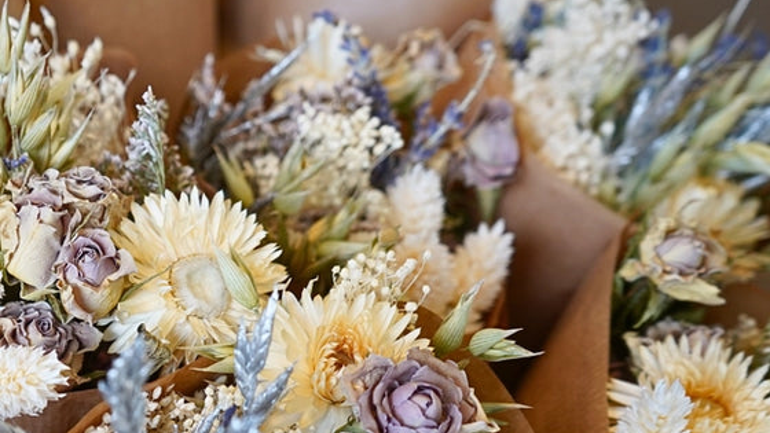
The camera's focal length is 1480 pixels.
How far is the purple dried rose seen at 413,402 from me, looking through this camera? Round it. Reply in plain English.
Seen from the camera, the purple dried rose seen at 413,402 lies at a depth of 40 cm.

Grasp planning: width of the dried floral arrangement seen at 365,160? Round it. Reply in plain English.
The dried floral arrangement seen at 365,160 measures 13 cm across.

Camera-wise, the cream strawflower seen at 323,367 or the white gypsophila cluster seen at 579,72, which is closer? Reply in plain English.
When the cream strawflower seen at 323,367 and the white gypsophila cluster seen at 579,72 are compared by distance to the camera, the closer is the cream strawflower.

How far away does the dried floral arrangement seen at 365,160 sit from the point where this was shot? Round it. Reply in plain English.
The dried floral arrangement seen at 365,160 appears at a camera distance of 53 cm.

